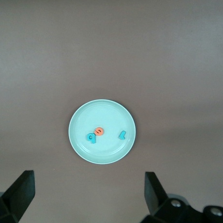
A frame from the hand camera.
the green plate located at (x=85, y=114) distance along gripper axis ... 0.404 m
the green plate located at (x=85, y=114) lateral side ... left
